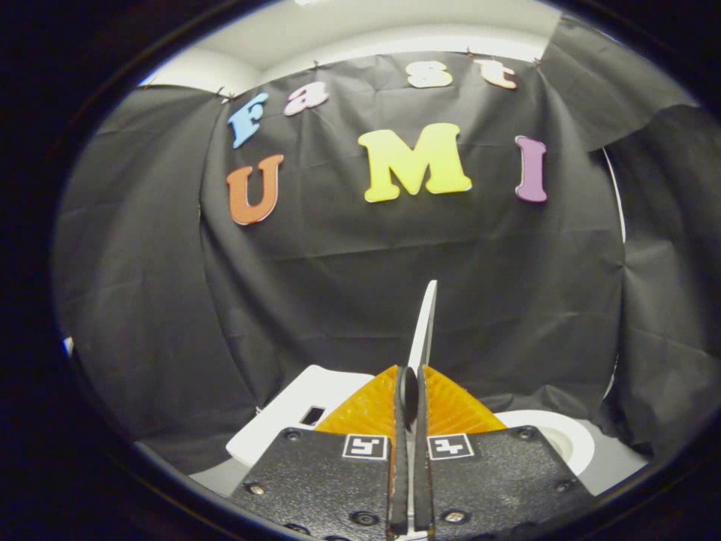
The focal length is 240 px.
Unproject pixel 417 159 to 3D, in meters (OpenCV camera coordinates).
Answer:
(0.192, -0.481, 0.805)

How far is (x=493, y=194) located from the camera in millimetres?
755

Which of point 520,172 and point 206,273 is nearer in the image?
point 520,172

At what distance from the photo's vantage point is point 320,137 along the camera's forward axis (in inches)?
35.80

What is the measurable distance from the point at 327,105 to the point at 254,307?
1163 millimetres

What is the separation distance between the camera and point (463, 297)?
0.872m

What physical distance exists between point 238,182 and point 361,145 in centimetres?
62.9

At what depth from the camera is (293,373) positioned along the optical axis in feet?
3.875

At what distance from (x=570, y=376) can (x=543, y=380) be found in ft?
0.476

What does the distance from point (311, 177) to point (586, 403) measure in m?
1.793

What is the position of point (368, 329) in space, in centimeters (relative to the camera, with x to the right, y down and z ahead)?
(2.7, 28.6, 100.6)

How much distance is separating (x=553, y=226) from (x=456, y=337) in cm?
66.9

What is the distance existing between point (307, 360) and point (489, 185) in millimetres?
1222

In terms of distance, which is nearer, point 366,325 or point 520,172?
point 520,172

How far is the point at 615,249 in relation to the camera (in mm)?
541

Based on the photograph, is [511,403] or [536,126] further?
[511,403]

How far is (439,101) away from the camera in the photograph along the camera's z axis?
0.721m

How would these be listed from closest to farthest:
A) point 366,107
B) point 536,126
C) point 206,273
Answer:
point 536,126 → point 366,107 → point 206,273

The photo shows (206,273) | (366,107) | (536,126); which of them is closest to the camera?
(536,126)

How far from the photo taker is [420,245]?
87.5 cm

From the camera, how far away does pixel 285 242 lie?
40.62 inches

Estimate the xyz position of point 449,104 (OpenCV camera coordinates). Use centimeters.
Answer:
(31.1, -79.5, 71.8)

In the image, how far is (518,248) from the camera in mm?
775
